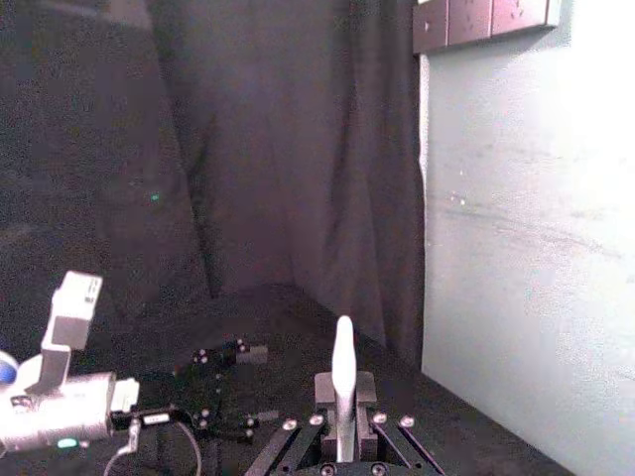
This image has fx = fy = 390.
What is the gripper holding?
The gripper seems to be holding a slim, whitish, upright object.
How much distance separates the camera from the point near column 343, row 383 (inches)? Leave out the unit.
5.7
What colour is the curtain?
Black
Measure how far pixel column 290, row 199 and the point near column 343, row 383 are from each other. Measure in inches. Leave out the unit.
28.9
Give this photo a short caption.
Robot arm workspace with dark curtains
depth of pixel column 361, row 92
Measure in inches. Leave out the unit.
32.3
